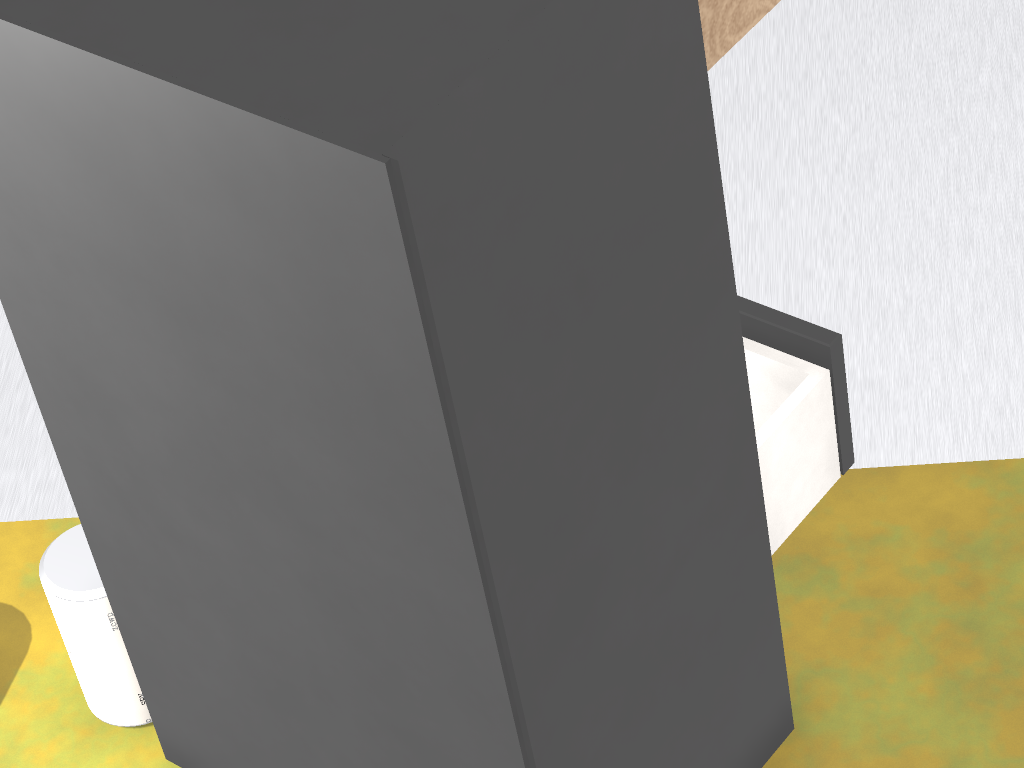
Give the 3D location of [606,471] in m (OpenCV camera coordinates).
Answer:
(0.046, 0.043, 1.427)

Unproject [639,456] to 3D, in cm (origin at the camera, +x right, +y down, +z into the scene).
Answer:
(6.4, 3.6, 144.8)

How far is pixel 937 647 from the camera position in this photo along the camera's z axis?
173.0 cm

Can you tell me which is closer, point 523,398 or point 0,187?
point 523,398

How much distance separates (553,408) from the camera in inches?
53.84

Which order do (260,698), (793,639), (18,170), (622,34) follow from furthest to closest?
(793,639) → (260,698) → (18,170) → (622,34)

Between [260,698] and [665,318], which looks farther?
[260,698]

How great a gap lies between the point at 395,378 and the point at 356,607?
20.4cm

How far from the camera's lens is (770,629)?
1.632 meters

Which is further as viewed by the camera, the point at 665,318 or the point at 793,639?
the point at 793,639

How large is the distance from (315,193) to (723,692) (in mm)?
482

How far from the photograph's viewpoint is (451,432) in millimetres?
1313

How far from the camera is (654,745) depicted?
1.565 m

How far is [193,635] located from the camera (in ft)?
5.315

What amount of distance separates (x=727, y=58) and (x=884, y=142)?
25.6 cm

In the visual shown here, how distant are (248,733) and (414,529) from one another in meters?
0.319

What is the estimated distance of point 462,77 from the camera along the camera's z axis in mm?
1241

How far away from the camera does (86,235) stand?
55.35 inches

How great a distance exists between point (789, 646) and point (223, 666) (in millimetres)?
352

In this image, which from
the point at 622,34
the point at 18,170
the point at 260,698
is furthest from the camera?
the point at 260,698

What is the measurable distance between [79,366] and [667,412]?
1.002 ft

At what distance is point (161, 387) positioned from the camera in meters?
1.457

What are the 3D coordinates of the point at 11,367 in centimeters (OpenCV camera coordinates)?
(-55.6, -1.8, 322.6)
